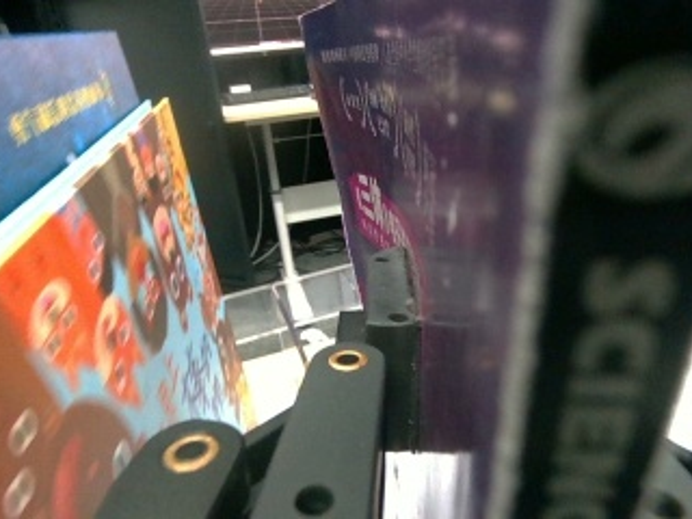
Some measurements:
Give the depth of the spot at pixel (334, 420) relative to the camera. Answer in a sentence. The camera sees the spot at pixel (334, 420) at a depth of 64 mm.
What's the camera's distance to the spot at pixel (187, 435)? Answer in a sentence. The photo places the spot at pixel (187, 435) at a depth of 64 mm.
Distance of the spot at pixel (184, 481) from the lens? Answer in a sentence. Looking through the camera, the spot at pixel (184, 481) is about 57 mm away.
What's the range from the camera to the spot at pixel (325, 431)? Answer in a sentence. In this image, the depth of the spot at pixel (325, 431) is roughly 62 mm.
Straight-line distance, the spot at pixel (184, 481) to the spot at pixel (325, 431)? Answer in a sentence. The distance of the spot at pixel (184, 481) from the spot at pixel (325, 431) is about 18 mm.
